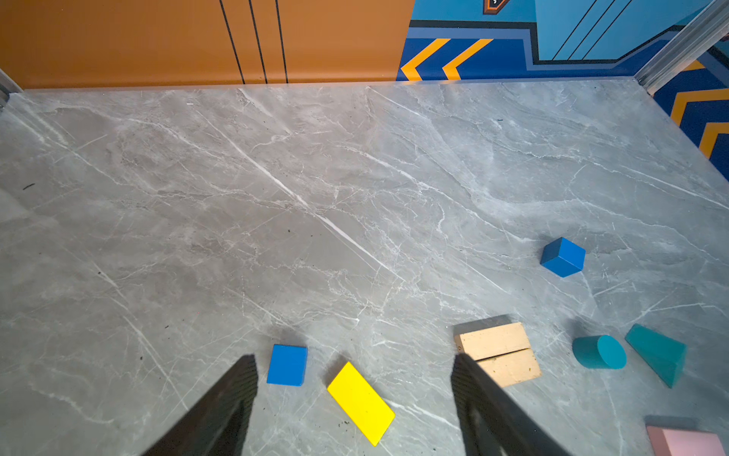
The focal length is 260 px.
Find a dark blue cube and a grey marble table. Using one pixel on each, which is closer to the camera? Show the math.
Dark blue cube: at (287, 364), depth ≈ 22.8 cm
Grey marble table: at (276, 198), depth ≈ 33.2 cm
Comparison: 22.8 < 33.2
Closer: dark blue cube
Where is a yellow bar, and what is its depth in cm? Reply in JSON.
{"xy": [361, 403], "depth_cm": 23.4}
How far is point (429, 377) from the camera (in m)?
0.262
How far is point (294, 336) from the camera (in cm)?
26.5
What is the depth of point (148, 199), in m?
0.313
